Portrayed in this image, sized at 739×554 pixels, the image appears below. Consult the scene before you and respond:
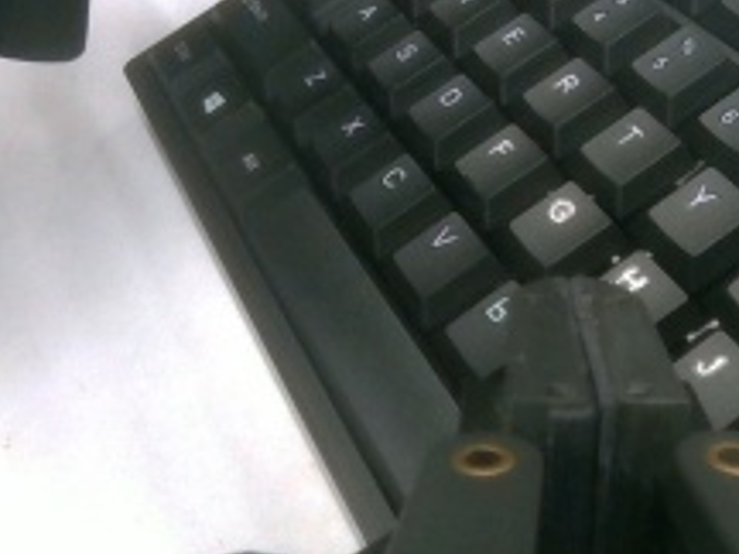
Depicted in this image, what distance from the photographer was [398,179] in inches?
5.63

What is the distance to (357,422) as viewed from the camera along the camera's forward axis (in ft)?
0.405

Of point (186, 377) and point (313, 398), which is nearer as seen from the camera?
point (313, 398)

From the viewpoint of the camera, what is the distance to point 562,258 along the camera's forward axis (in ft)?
0.393

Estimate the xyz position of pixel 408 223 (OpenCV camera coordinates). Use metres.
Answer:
(0.008, -0.010, 0.139)

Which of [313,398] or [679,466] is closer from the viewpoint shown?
[679,466]

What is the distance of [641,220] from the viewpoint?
0.390ft

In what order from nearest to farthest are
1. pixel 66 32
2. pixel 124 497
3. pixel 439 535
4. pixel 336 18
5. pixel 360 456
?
pixel 439 535 < pixel 66 32 < pixel 360 456 < pixel 124 497 < pixel 336 18

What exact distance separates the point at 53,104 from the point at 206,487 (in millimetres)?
135

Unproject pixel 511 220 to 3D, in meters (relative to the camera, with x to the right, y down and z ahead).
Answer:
(0.025, -0.010, 0.130)

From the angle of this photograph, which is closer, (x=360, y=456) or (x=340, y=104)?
(x=360, y=456)

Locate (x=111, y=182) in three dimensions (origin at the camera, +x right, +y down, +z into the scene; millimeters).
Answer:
(-64, -24, 204)

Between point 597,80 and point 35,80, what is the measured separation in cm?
17.6

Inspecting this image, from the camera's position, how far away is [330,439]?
0.414ft

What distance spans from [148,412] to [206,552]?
0.035 metres

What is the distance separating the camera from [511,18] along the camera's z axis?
0.155 m

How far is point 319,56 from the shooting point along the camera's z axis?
171mm

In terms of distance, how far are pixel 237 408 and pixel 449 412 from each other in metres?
0.056

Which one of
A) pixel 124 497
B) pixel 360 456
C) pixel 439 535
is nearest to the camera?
pixel 439 535

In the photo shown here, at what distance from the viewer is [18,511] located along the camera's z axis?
160mm

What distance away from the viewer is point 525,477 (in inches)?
2.51

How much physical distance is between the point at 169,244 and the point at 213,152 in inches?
1.12

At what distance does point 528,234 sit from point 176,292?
0.286ft
